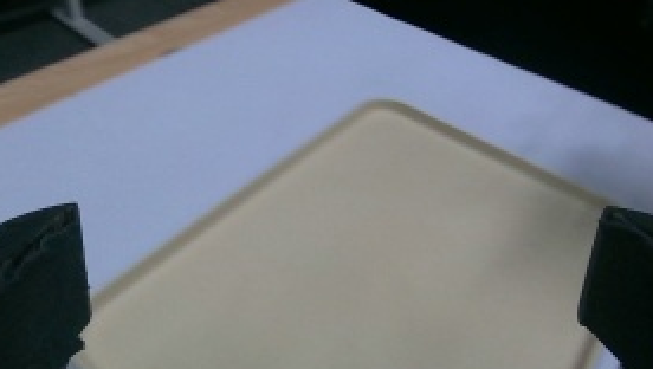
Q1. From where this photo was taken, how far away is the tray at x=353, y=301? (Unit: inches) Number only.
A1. 13.6

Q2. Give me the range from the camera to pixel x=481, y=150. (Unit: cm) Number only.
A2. 49.0

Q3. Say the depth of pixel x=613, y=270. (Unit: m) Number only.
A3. 0.085

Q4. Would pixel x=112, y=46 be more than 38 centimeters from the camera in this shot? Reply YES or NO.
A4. YES

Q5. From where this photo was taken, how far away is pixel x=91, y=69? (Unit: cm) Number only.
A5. 53.6

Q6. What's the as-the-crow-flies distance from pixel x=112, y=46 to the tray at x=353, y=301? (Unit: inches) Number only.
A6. 17.2

